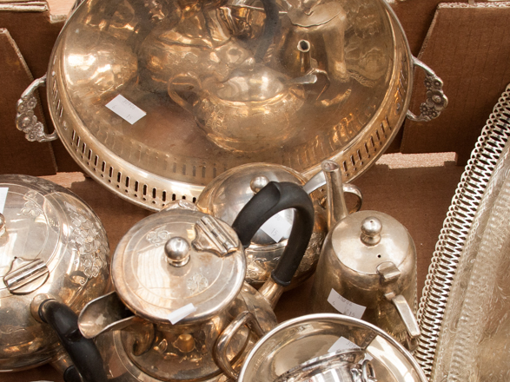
**distance camera the hinged lid at [178, 266]
Answer in centimetres.**
Approx. 61.4 centimetres.

**Estimate the distance that separates the coffee pot at [189, 311] and the hinged lid at [178, 266]. Answer in centimetres.**
Approx. 3.0 centimetres.

**How much more depth does the spot at pixel [337, 122] have than the coffee pot at [189, 311] in centimetres?**
Approx. 19.3 centimetres.

**At what distance from the camera does the spot at pixel [84, 117] appear in centimetres?**
Approx. 79.9 centimetres.

**How much distance separates the camera from the spot at pixel [217, 232] in centimetres?**
Approx. 62.2 centimetres.

**the depth at the spot at pixel [246, 36] in centimetres?**
Approx. 71.5 centimetres.

